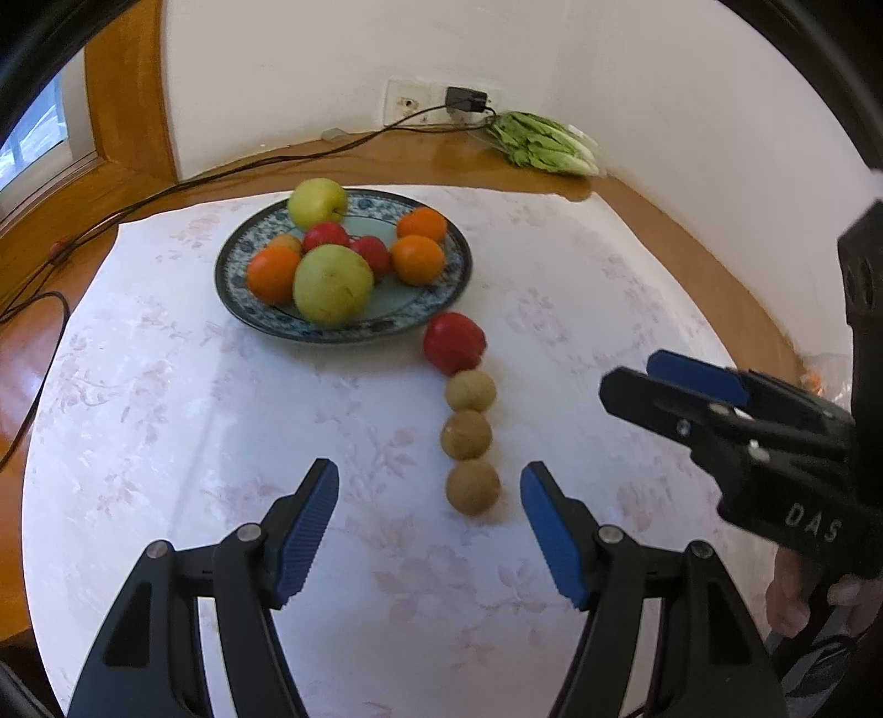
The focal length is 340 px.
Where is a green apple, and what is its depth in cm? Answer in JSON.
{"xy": [317, 200], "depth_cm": 20.6}
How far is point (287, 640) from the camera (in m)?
0.100
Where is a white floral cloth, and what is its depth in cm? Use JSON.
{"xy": [176, 420], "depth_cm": 14.2}
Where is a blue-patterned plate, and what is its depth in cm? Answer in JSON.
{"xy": [397, 307], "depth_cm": 20.1}
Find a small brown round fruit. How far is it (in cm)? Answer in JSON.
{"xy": [473, 489], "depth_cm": 13.2}
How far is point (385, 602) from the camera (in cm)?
11.8
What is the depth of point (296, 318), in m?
0.185
